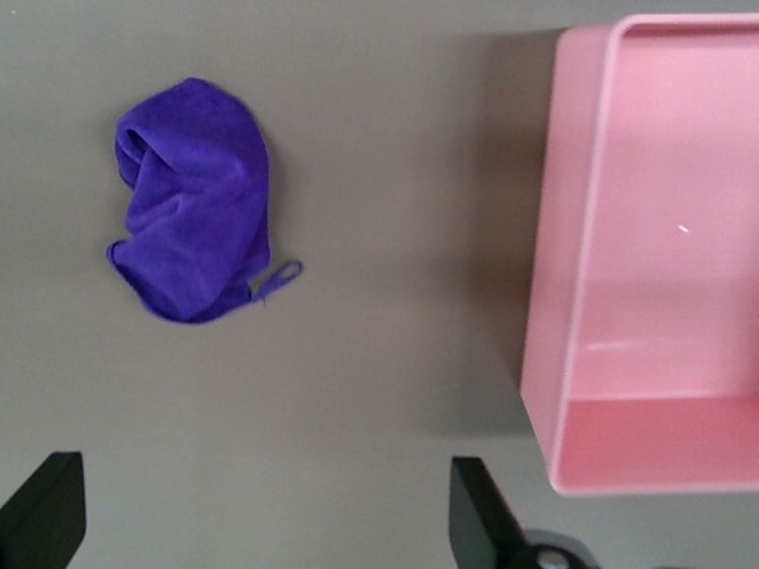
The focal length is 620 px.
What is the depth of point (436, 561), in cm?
59.3
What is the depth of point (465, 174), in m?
0.460
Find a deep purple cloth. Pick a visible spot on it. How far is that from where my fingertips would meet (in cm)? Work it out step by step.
Where the fingertips would meet: at (273, 468), depth ≈ 16.4 cm
Deep purple cloth: at (190, 151), depth ≈ 39.7 cm
Ahead = object depth − fingertip depth = 39.7 − 16.4 = 23.3 cm
Right of the fingertips ≈ -6.8 cm
Down from the fingertips ≈ -11.7 cm
Straight-line distance = √(ahead² + right² + down²) = √(23.3² + (-6.8)² + (-11.7)²) = 26.9 cm
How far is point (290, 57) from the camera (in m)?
0.430
